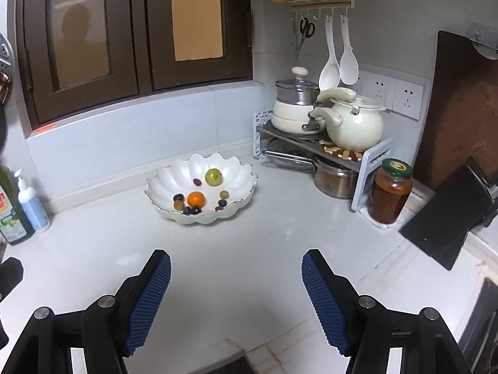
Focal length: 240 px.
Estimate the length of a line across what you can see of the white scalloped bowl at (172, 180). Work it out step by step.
True span ≈ 27.5 cm
Edge pixels: (145, 191), (254, 187)
Apparent span = sqrt((254 - 145)^2 + (191 - 187)^2) = 109 px
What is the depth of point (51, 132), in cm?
51.6
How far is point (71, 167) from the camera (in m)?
0.59
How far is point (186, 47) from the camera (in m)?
0.67
